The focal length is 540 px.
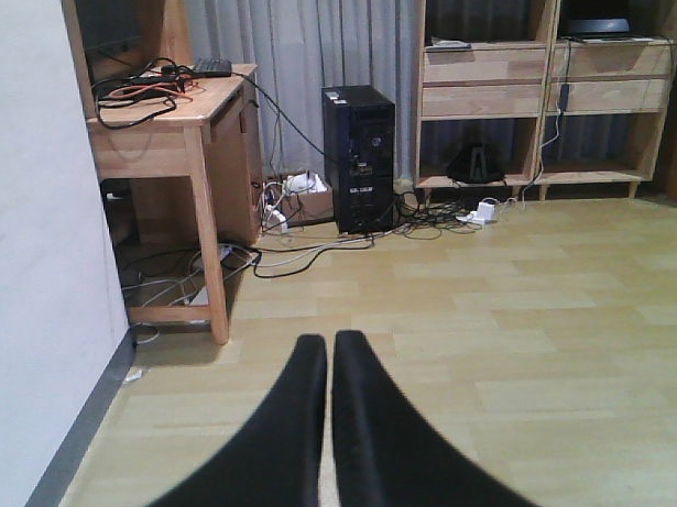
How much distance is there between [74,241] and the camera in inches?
51.79

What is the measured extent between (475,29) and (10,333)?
101.13 inches

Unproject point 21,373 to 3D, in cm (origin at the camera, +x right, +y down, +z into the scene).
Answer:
(-62.4, 23.6, 108.4)

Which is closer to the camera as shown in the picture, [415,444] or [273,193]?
[415,444]

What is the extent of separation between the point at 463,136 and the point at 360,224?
3.097 ft

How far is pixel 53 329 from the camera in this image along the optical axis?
1.209 m

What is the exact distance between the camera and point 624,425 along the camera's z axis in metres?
1.402

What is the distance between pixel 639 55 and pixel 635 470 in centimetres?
201.0

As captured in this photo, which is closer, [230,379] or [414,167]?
[230,379]

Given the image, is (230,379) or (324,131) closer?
(230,379)

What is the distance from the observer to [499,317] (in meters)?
1.859

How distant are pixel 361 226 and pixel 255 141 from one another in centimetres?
61.7

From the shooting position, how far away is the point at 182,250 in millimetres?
2387

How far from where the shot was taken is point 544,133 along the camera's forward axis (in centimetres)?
278.1

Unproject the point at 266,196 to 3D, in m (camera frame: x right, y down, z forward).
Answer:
(-0.348, -0.278, 2.636)

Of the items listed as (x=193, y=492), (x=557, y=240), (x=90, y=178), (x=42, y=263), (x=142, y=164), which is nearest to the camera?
(x=193, y=492)

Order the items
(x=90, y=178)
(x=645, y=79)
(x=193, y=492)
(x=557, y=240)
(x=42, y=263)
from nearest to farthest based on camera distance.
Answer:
(x=193, y=492) < (x=42, y=263) < (x=90, y=178) < (x=557, y=240) < (x=645, y=79)

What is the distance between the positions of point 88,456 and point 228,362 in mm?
452

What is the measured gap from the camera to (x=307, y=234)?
252.3 cm

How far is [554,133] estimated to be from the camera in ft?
9.174

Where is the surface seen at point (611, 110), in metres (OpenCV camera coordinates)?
(1.301, -0.685, 2.626)

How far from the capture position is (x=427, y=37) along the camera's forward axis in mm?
2614

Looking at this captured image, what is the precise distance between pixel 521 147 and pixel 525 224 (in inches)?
21.07
